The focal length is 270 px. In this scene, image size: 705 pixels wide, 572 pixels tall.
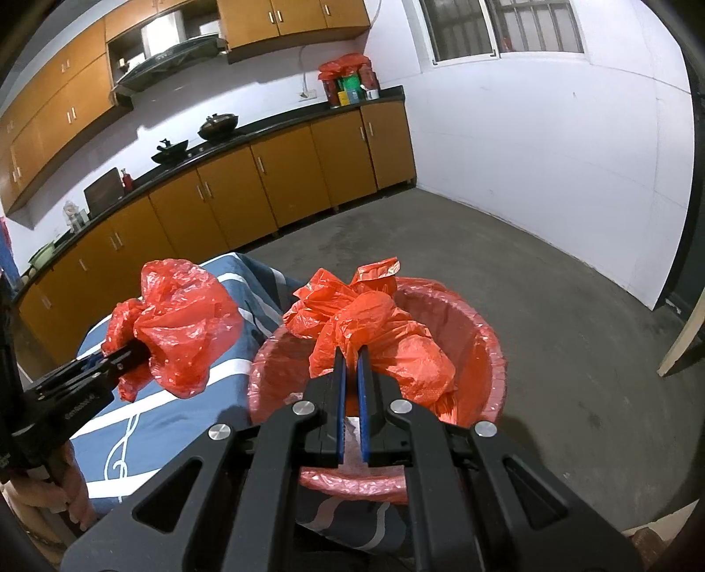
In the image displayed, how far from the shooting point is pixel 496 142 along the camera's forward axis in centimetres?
117.8

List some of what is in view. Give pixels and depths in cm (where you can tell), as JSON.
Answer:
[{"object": "red plastic trash bag", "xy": [480, 343], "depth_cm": 26.8}, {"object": "bin", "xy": [353, 429]}]

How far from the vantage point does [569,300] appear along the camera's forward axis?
32.89 inches

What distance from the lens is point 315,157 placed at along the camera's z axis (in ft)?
5.540

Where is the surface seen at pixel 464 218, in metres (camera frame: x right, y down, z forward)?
(0.690, -0.415, 1.537)

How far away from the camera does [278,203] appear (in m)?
1.751

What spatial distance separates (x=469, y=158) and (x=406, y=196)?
25.79 inches

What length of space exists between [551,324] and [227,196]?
187.6 cm

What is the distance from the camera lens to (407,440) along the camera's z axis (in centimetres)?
6.8

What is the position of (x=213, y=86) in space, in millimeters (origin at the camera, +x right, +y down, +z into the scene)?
(-1118, -1605, 1531)

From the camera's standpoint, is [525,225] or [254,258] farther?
[254,258]

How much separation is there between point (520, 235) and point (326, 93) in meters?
1.884

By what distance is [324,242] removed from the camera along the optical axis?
167.4 centimetres

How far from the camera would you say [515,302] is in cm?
91.9

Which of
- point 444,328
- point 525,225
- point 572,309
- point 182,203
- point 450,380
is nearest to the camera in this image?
point 450,380

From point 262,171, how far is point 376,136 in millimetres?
850

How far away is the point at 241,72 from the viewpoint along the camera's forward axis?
1560mm
